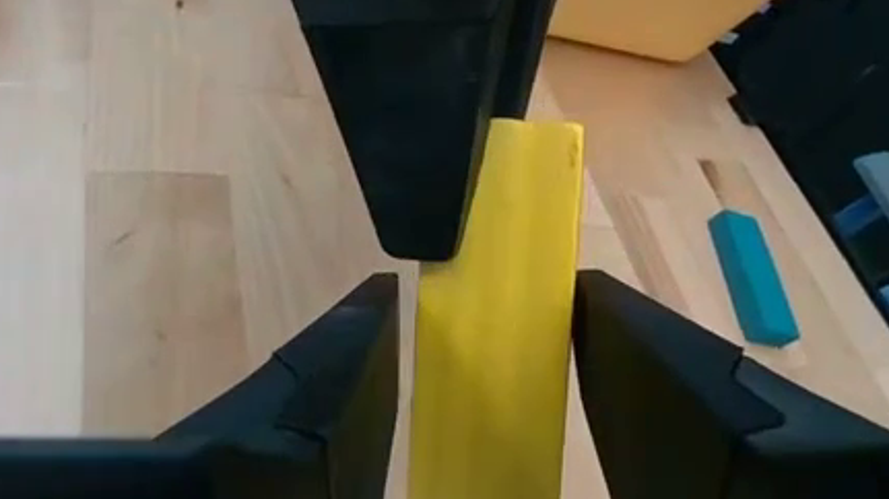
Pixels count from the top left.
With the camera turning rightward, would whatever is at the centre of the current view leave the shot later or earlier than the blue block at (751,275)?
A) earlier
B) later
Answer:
A) earlier
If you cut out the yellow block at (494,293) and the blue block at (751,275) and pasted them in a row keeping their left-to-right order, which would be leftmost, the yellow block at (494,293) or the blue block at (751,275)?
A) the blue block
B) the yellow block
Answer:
B) the yellow block
